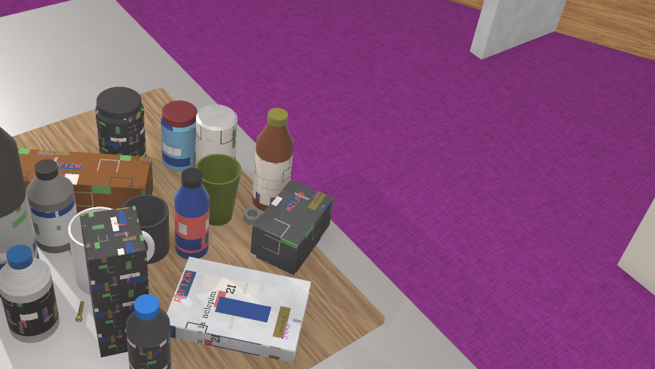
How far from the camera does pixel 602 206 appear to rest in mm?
2574

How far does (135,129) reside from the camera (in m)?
1.247

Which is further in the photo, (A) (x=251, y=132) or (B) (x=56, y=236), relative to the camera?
(A) (x=251, y=132)

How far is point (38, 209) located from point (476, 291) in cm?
143.6

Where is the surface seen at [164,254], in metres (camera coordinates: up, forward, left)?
(-0.105, 1.183, 0.244)

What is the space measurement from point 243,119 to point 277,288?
1605mm

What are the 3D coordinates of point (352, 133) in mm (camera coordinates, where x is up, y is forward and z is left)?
(174, 2697, -86)

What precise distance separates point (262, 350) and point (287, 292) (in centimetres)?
9.9

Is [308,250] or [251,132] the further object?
[251,132]

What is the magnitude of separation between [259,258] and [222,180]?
14.2cm

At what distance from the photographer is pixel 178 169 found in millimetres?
1313

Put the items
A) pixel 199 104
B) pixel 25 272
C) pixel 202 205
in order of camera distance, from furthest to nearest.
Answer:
pixel 199 104
pixel 202 205
pixel 25 272

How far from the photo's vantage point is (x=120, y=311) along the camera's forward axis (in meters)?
0.996

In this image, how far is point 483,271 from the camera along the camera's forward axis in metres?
2.303

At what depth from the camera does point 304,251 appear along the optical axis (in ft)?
3.898

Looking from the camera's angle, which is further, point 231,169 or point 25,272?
point 231,169

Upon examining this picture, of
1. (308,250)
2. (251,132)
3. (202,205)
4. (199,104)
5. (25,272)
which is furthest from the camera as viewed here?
(251,132)

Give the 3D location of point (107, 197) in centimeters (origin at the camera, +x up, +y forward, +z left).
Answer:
(-1.9, 119.6, 33.5)

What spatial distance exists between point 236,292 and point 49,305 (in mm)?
251

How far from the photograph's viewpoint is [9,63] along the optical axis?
1486 millimetres

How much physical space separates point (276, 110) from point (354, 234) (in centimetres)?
120.3

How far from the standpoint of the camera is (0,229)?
1012 mm

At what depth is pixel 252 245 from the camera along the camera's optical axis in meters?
1.192
